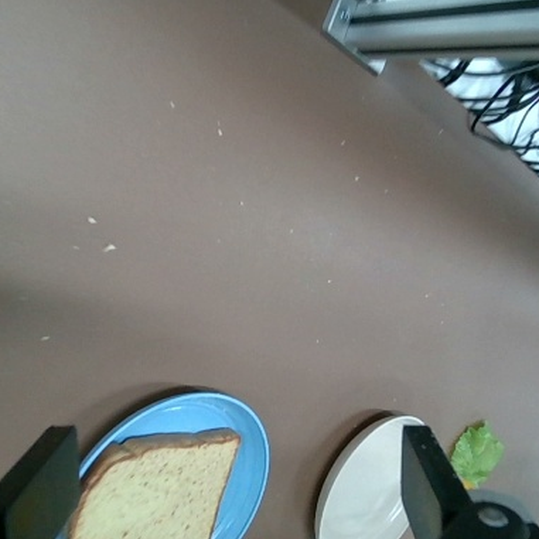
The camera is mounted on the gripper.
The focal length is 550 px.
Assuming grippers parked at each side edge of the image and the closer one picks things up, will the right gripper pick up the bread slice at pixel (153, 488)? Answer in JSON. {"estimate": "no"}
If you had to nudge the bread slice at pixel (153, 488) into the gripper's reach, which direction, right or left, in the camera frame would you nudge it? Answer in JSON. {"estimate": "right"}
